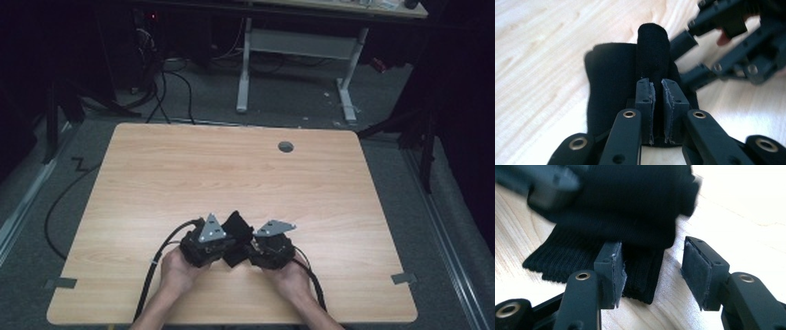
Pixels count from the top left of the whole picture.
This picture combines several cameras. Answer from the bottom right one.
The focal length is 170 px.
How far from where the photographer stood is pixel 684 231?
0.413 feet

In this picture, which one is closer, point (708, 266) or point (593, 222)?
point (708, 266)

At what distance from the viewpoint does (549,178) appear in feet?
0.215

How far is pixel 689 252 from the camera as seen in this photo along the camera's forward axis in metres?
0.088

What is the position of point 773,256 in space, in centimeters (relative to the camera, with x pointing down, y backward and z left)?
(0.6, -11.5, -9.2)

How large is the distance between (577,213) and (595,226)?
11mm

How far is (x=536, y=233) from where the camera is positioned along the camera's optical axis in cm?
12.9

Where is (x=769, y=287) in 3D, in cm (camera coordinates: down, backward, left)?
(2.5, -10.5, -8.1)

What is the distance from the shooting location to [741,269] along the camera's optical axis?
111mm

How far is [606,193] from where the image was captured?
0.253 feet

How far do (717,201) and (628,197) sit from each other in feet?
0.306

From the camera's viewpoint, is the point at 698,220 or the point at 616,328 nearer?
the point at 616,328

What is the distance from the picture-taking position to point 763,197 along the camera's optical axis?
139 millimetres

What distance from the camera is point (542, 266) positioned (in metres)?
0.093

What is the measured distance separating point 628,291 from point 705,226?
78 millimetres

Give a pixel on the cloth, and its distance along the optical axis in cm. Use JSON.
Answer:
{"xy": [593, 209], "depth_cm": 8.5}

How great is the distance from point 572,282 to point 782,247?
138mm
